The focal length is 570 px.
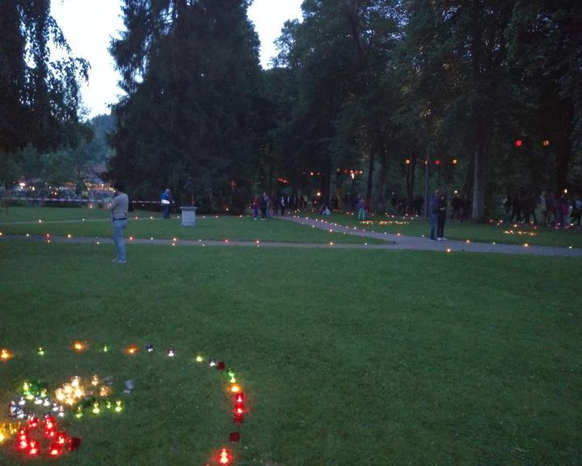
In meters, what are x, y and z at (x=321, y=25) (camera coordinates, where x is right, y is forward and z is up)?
(2.36, 44.53, 16.16)

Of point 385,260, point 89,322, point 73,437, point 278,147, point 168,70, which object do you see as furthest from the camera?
point 278,147

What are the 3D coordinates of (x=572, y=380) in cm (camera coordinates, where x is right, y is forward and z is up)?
(292, 591, -153)

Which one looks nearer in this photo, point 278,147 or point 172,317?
point 172,317

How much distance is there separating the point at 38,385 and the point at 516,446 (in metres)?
4.18

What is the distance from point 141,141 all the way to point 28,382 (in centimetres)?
4120

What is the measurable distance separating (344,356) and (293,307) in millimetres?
2410

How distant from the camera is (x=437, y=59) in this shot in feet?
102

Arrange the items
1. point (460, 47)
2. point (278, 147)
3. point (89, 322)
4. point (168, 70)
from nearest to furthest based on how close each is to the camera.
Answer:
point (89, 322)
point (460, 47)
point (168, 70)
point (278, 147)

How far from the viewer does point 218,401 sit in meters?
5.13

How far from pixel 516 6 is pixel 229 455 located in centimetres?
2022

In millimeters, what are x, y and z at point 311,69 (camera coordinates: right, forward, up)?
(1664, 46125, 13211)

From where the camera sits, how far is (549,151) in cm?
3847

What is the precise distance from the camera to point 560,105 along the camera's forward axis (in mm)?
31000

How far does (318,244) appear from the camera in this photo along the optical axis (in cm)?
1950

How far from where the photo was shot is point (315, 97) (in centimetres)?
4903

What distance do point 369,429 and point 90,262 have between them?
10246mm

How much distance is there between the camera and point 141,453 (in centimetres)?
418

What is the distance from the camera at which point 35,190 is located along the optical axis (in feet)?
222

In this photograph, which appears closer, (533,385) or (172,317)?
(533,385)

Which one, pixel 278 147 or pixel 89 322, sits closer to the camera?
pixel 89 322

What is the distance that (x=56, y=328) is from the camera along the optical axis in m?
7.43

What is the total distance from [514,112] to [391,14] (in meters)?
15.3
